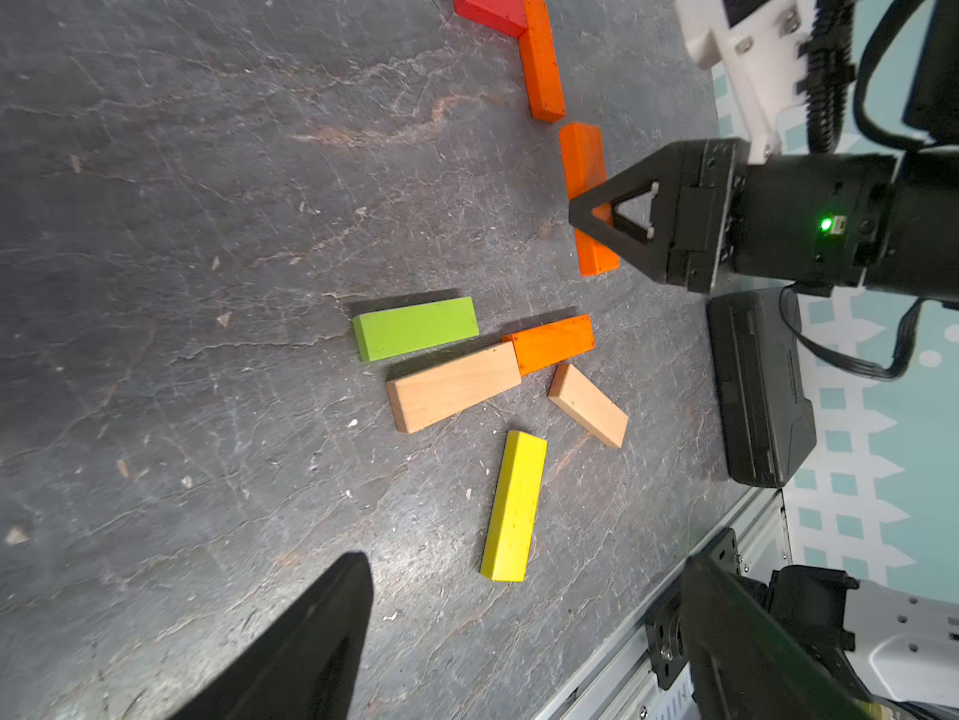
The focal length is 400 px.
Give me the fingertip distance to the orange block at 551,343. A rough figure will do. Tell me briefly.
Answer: Around 22 centimetres to the orange block at 551,343.
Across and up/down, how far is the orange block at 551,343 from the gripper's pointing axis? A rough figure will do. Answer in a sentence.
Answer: Move 2 centimetres right and 5 centimetres down.
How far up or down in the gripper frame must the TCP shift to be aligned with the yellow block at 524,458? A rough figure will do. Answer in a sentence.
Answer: Move the gripper 10 centimetres down.
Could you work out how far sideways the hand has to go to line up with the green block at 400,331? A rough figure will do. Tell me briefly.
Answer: Just about 7 centimetres left.
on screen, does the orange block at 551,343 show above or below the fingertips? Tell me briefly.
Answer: The orange block at 551,343 appears above the fingertips in the 2D image.
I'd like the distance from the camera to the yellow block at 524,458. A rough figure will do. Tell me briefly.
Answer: Around 28 centimetres.
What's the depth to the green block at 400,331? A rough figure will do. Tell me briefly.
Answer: Around 23 centimetres.
